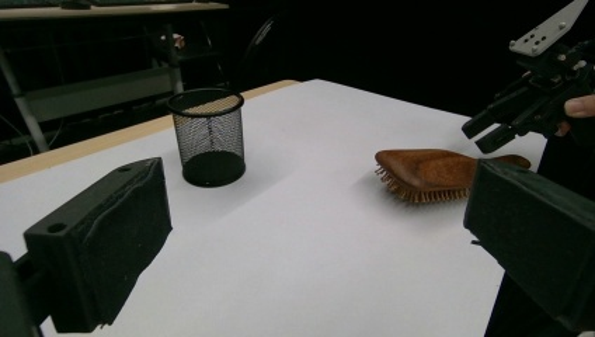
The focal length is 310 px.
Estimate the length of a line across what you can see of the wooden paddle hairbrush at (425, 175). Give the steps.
Physical size ≈ 6.5 cm
Opposite edges: (425, 149), (425, 201)
Apparent size = 201 - 149 = 52 px
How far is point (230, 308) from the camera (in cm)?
24.1
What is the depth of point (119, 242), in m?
0.071
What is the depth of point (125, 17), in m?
1.129
